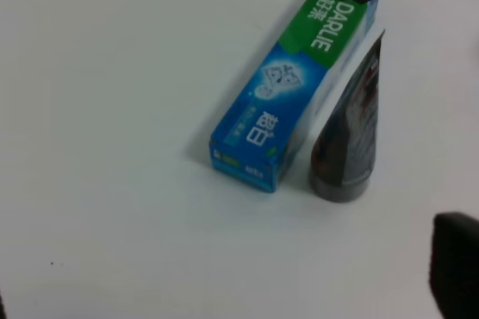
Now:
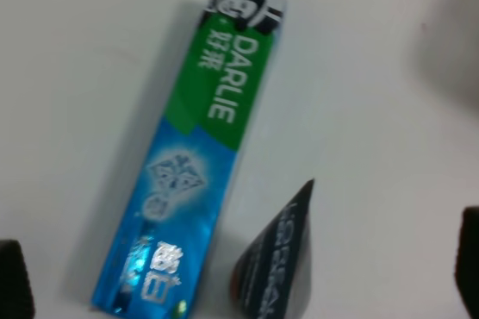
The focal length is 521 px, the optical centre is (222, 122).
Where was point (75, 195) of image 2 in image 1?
[202, 97]
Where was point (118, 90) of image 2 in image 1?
[242, 41]
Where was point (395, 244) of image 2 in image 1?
[450, 165]
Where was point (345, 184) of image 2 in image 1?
[412, 121]
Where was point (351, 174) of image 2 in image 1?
[418, 115]
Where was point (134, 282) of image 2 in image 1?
[242, 131]
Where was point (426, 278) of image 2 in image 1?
[474, 191]
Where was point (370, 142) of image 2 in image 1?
[438, 98]
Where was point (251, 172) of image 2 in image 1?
hidden
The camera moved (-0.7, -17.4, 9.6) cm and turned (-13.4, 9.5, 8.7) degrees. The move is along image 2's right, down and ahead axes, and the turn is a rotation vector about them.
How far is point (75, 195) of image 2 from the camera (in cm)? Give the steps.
In image 1: (202, 97)
Lens distortion: small
Corrected for the turn = (202, 97) rotated by (13.4, -9.5, -8.7) degrees = (98, -20)
Disparity in y = -20 - 195 = -215 px
Pixels from centre = -20 - 122 = -142 px
Depth = (focal length * move down - pixels from centre * move ahead) / disparity = (521 * (-17.4) - (-142) * 9.6) / (-215) = (-9065.4 - (-1363.2)) / (-215) = -7702.2 / (-215) = 35.8 cm
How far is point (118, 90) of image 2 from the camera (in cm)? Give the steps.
In image 1: (242, 41)
Lens distortion: small
Corrected for the turn = (242, 41) rotated by (13.4, -9.5, -8.7) degrees = (130, -88)
Disparity in y = -88 - 90 = -178 px
Pixels from centre = -88 - 122 = -210 px
Depth = (focal length * move down - pixels from centre * move ahead) / disparity = (521 * (-17.4) - (-210) * 9.6) / (-178) = (-9065.4 - (-2016)) / (-178) = -7049.4 / (-178) = 39.6 cm
